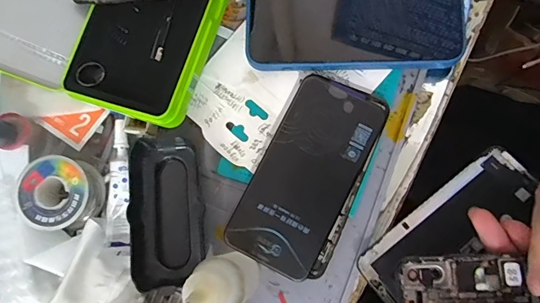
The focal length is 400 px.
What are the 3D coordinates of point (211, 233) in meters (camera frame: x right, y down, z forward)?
(-0.045, 0.063, 0.307)

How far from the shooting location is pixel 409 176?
12.03 inches

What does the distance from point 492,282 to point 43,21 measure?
1.236 ft

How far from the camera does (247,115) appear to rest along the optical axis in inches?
12.39

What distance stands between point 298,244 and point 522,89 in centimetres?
96.0

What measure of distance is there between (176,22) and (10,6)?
13.4cm

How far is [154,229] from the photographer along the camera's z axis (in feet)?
0.999

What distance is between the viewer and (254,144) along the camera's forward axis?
31.0 cm

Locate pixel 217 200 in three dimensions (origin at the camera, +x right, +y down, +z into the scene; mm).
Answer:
(-41, 38, 312)

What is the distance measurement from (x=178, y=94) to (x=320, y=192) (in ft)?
0.407

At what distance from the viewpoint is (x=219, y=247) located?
304 millimetres

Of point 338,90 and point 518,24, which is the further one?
point 518,24

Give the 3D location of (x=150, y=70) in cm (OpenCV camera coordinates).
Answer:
(-9.0, -6.1, 30.0)

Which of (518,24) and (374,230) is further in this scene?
(518,24)

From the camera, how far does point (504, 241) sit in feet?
0.815

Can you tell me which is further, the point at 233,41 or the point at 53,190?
the point at 233,41

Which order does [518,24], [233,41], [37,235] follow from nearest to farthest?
[37,235], [233,41], [518,24]

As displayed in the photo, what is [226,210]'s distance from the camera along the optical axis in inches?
12.21

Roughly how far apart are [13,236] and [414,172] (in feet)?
0.983

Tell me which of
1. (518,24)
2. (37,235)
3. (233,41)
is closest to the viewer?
(37,235)

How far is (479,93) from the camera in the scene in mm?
555

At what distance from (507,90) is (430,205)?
884mm

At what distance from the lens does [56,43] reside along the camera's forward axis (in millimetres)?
324
